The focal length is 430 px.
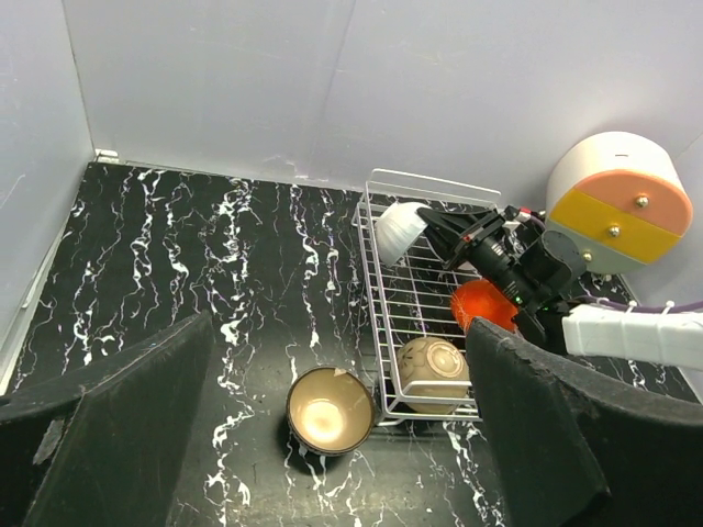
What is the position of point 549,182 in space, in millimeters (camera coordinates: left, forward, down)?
(-455, 943, -185)

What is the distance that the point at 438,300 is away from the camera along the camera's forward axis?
773 millimetres

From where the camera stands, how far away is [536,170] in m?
0.945

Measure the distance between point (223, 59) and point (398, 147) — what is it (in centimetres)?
36.0

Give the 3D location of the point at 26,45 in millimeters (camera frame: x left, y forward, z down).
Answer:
(404, 542, -282)

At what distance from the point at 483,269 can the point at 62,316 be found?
593mm

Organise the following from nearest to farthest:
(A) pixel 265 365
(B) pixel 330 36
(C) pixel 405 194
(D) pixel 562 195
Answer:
(A) pixel 265 365, (B) pixel 330 36, (D) pixel 562 195, (C) pixel 405 194

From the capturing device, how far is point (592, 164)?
2.641 ft

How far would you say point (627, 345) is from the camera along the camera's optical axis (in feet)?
1.649

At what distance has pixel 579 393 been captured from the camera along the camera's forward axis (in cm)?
8.0

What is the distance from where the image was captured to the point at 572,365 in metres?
0.097

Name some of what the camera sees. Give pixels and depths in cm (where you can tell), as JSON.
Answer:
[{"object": "rack", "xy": [379, 287]}, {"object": "dark bowl", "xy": [327, 410], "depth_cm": 57.3}]

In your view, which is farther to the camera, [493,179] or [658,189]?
[493,179]

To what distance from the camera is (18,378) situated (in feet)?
1.693

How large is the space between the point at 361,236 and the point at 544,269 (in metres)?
0.339

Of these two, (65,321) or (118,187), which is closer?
(65,321)

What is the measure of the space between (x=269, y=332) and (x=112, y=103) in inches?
18.94

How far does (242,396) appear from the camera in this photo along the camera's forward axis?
0.572 m
